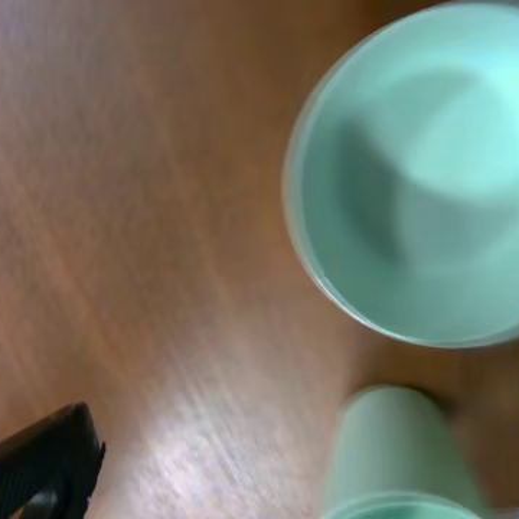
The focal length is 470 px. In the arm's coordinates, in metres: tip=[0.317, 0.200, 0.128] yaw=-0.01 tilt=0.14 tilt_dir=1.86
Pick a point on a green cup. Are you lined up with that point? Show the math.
Green cup: pixel (400, 476)
Going straight down, the gripper lands at: (334, 253)
Gap right in the image ≈ 0.027 m
Gap up in the image ≈ -0.068 m
Image right, in the arm's axes = (cos(yaw), sin(yaw)) = (cos(-0.01), sin(-0.01)) = (1.000, -0.010)
Image up, in the arm's axes = (-sin(yaw), cos(yaw)) = (0.010, 1.000)
Move = gap right × image right + gap up × image up = 0.027 × (1.000, -0.010) + (-0.068) × (0.010, 1.000) = (0.026, -0.068) m
Goal = tip + move = (0.317, 0.200) + (0.026, -0.068) = (0.343, 0.132) m
Distance to move = √(0.026² + (-0.068)²) = 0.073 m
Lined up (within 0.02 m)? 0.073 ≥ 0.02, so no
